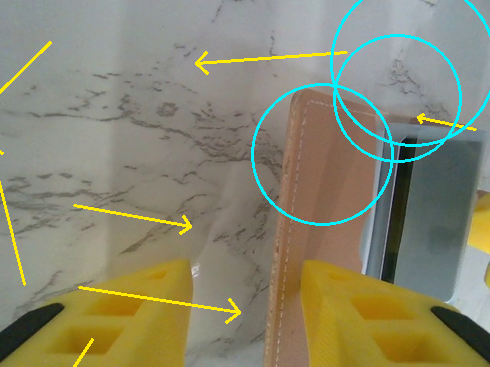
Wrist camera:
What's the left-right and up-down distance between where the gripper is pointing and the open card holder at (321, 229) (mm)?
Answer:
25 to the right and 10 up
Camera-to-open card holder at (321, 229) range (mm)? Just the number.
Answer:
99
